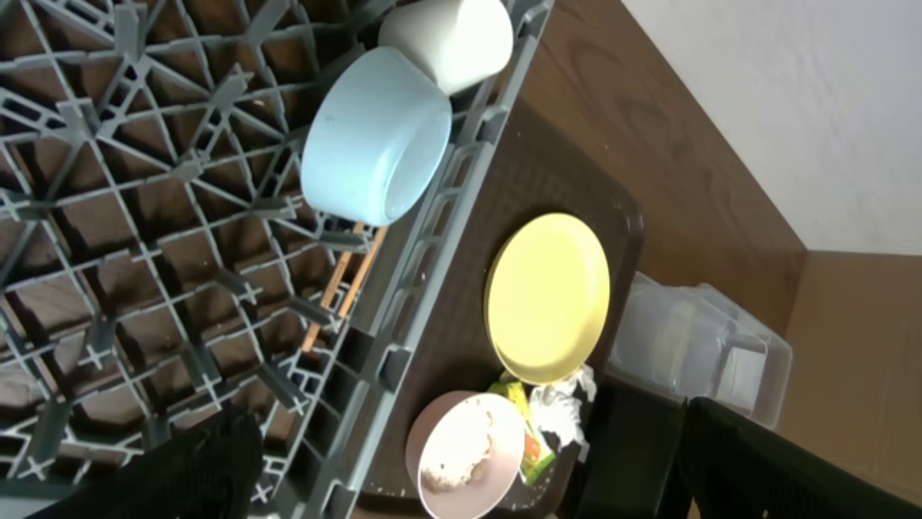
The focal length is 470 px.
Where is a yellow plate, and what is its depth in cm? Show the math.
Pixel: (545, 304)
Edge pixels: (546, 215), (546, 382)
Size in the image = 382 − 215 = 167 px
Real size ≈ 18.0 cm
Distance from the camera = focal length × real size ÷ size in the image = 470 × 18.0 ÷ 167 = 50.7 cm
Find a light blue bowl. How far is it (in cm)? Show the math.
Pixel: (376, 143)
Edge pixels: (339, 215), (413, 67)
Size in the image = √((413 − 339)² + (215 − 67)²) = 165 px
Real size ≈ 10.1 cm
Distance from the camera = focal length × real size ÷ size in the image = 470 × 10.1 ÷ 165 = 28.8 cm
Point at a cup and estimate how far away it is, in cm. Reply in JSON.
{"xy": [450, 33], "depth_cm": 31.4}
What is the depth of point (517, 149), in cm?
48.0
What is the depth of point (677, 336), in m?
0.528
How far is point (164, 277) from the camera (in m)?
0.308
